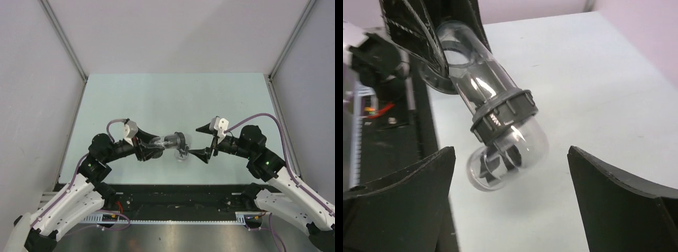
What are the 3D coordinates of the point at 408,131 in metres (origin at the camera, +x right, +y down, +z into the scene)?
(-0.236, 0.009, 0.460)

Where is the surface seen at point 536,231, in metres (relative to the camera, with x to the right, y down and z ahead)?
(0.044, 0.187, 0.371)

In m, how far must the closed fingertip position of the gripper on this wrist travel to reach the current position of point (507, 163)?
0.047

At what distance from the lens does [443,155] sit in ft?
0.411

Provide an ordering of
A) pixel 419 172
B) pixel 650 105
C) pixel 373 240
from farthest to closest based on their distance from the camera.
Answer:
pixel 650 105
pixel 419 172
pixel 373 240

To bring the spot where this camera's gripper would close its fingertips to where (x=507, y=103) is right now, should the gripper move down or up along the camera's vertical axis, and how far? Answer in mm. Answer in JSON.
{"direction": "up", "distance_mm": 37}

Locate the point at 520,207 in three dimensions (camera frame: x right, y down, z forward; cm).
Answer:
(1.5, 15.3, 39.1)

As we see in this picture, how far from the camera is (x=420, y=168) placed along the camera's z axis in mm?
100

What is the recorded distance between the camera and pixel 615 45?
0.705 m

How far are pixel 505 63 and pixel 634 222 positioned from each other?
593 millimetres

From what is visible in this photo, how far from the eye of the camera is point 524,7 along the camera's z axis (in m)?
0.760

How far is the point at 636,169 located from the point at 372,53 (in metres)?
0.603

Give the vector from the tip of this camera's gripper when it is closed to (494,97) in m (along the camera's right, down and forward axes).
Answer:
(-0.015, -0.043, 0.026)

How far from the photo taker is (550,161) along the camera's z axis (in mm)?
447

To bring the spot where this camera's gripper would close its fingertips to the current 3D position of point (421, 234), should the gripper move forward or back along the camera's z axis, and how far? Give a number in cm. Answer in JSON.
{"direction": "back", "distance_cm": 5.5}

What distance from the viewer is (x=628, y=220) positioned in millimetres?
72

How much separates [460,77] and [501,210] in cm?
28.5

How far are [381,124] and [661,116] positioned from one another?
2.307ft

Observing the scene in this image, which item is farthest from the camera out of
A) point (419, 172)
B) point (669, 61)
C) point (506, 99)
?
point (669, 61)

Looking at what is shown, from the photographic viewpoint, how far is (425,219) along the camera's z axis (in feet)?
0.327

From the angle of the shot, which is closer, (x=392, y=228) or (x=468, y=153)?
(x=392, y=228)

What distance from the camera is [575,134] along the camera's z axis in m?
0.491

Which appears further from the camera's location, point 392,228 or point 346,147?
point 346,147

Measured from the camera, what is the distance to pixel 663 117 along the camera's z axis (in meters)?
0.543

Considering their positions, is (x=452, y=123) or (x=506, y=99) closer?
(x=506, y=99)

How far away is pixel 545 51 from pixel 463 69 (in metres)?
0.530

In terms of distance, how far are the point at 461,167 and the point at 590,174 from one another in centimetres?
35.7
